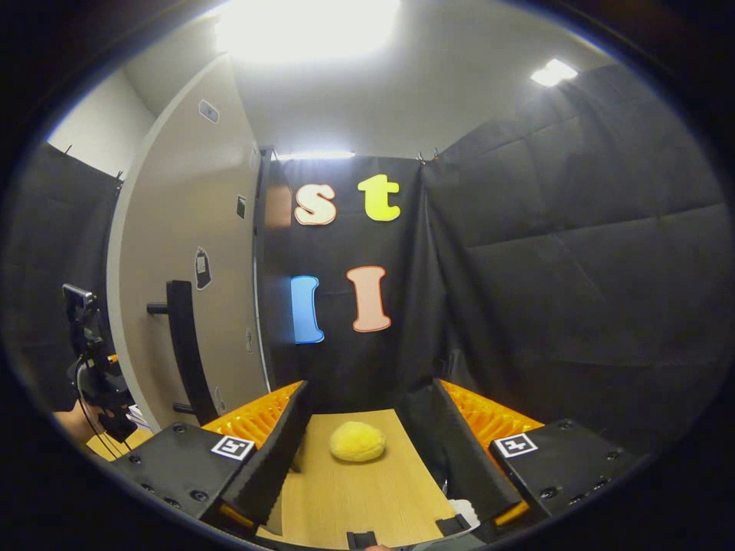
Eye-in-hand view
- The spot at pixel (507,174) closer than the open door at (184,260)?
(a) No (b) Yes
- (a) No
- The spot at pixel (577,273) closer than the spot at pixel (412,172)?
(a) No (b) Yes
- (b) Yes
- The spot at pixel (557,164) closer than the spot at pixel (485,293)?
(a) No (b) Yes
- (b) Yes
